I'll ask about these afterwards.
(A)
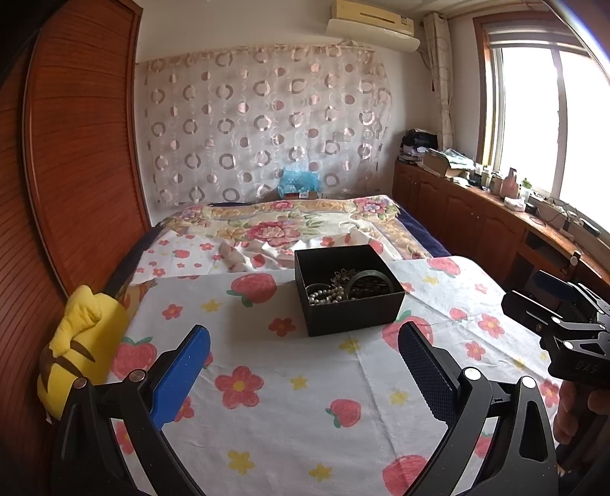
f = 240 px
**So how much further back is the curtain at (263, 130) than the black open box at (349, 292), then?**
1.45m

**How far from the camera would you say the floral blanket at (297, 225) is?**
1.22m

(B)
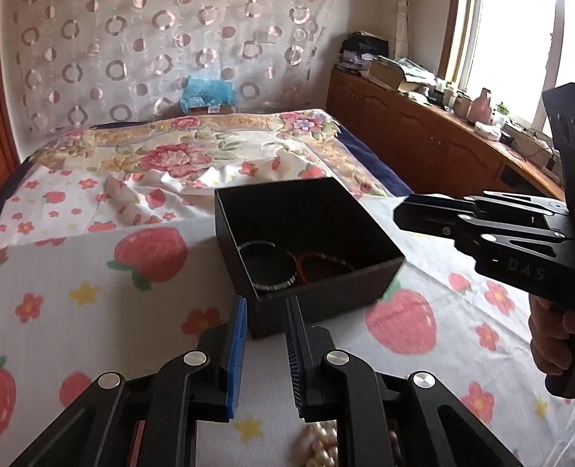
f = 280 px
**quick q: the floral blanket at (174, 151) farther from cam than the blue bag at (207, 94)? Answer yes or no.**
no

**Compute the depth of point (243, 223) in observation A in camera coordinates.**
1.26m

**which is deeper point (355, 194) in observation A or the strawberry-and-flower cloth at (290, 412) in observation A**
point (355, 194) in observation A

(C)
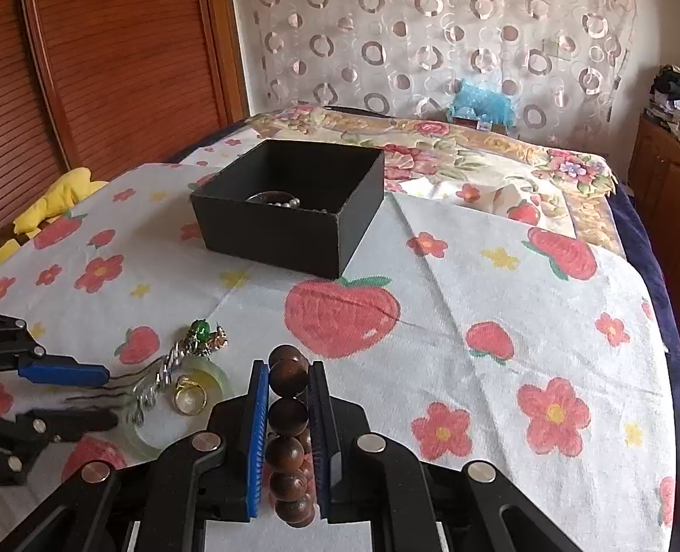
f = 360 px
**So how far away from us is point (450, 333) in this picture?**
0.23m

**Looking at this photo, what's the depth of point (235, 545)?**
0.13m

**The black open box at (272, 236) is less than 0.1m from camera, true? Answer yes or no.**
no

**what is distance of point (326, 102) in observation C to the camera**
2.08m

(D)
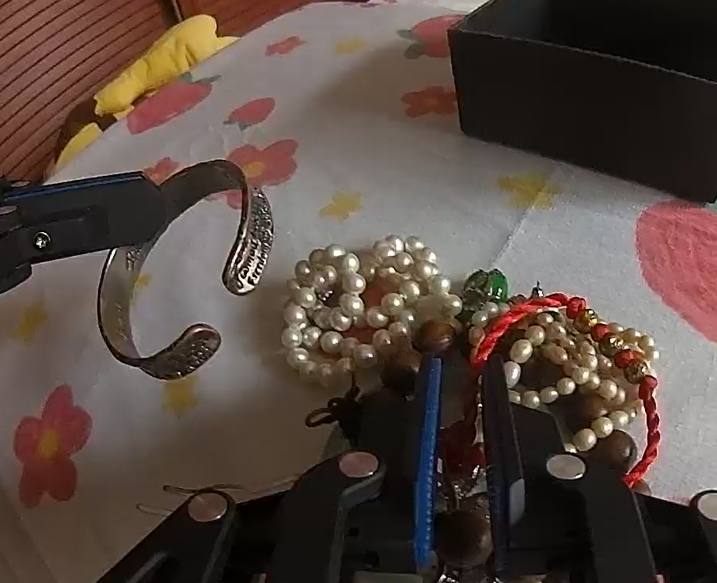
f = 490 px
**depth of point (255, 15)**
0.89m

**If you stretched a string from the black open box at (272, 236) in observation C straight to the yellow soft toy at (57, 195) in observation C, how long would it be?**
0.58m

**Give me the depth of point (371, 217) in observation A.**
1.33m

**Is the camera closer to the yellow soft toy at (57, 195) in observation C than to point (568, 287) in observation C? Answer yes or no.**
no

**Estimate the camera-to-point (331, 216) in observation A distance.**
1.32m

